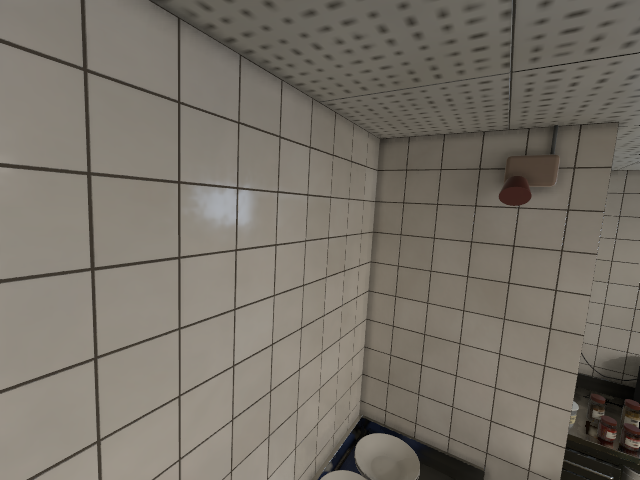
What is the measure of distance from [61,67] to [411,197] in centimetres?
123.6

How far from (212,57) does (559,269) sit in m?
1.310

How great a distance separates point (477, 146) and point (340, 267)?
2.446ft

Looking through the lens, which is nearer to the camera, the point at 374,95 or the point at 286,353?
the point at 374,95

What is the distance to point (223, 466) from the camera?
774 mm

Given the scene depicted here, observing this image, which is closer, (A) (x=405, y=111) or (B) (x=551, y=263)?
(A) (x=405, y=111)

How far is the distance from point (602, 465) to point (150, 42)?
102.99 inches

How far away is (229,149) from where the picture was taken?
0.681m

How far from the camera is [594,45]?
571mm

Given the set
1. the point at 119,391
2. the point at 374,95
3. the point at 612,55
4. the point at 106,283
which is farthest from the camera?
the point at 374,95

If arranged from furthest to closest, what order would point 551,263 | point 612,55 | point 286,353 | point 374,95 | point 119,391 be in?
point 551,263 > point 286,353 > point 374,95 > point 612,55 > point 119,391

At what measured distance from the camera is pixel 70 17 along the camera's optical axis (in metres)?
0.421

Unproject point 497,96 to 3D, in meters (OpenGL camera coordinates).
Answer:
(0.499, 0.404, -0.843)

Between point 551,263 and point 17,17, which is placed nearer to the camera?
point 17,17

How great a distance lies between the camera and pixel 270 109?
2.558 ft

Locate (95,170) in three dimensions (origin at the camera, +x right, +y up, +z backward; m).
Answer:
(-0.349, 0.108, -0.466)

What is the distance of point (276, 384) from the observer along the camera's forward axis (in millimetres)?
933

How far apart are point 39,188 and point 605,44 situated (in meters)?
0.984

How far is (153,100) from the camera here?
0.528m

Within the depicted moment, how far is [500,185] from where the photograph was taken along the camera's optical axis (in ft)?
3.904

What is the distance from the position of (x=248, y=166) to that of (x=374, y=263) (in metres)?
0.929

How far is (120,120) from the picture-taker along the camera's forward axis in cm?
48.8

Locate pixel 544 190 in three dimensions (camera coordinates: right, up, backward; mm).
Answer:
(838, 185, -1118)
